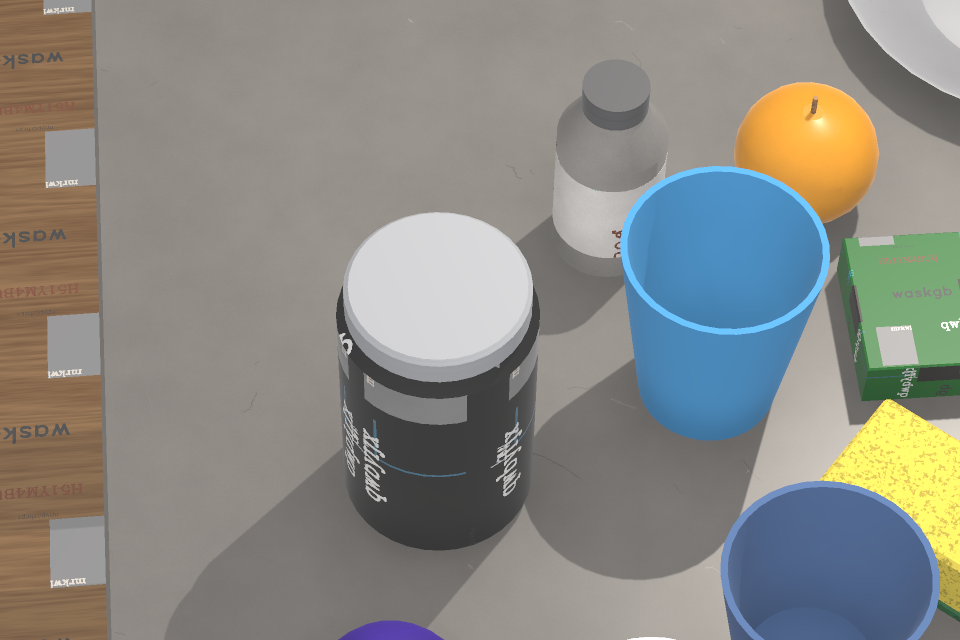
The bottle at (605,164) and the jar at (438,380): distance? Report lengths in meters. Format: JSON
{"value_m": 0.18}
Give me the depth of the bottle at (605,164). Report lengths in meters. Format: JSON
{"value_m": 1.25}
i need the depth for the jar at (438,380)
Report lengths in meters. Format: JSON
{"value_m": 1.12}
